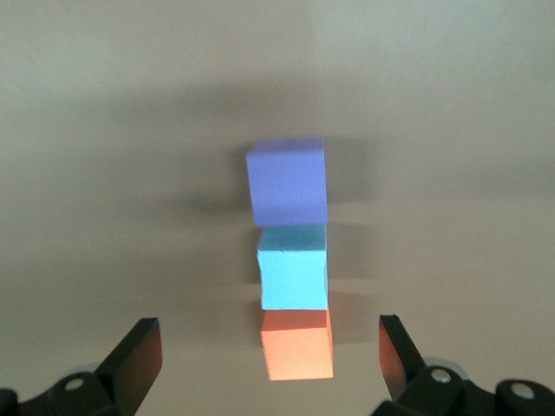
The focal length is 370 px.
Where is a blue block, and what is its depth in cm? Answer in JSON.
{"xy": [287, 173], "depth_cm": 28.3}
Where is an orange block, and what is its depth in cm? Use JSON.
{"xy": [297, 336], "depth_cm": 34.1}
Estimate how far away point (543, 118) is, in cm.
31.4
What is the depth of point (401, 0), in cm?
29.2
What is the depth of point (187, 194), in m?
0.362
